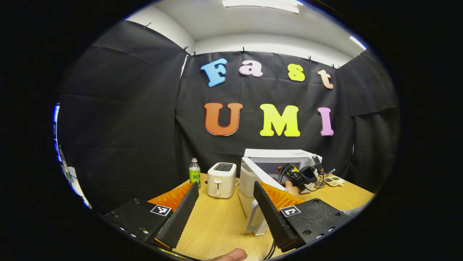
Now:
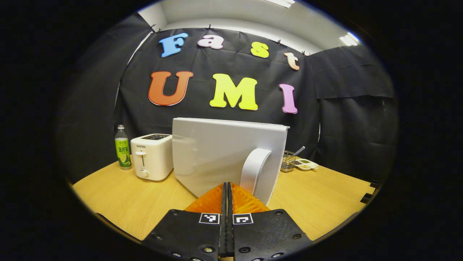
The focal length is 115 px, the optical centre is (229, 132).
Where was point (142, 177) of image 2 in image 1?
[214, 196]
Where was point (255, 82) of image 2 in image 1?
[297, 109]
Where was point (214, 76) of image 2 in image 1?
[261, 106]
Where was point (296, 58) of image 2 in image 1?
[328, 76]
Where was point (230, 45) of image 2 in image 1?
[269, 71]
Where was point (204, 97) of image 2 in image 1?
[254, 127]
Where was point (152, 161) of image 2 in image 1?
[224, 186]
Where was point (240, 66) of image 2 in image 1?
[281, 94]
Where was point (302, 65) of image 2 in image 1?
[335, 82]
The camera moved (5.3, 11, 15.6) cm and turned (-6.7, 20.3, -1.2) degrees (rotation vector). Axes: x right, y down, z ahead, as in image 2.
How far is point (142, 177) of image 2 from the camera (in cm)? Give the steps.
In image 1: (214, 196)
Lens distortion: too large to triangulate
Depth: about 27.9 cm
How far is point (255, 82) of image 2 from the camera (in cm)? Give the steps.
In image 1: (297, 109)
Lens distortion: too large to triangulate
Depth: about 77.1 cm
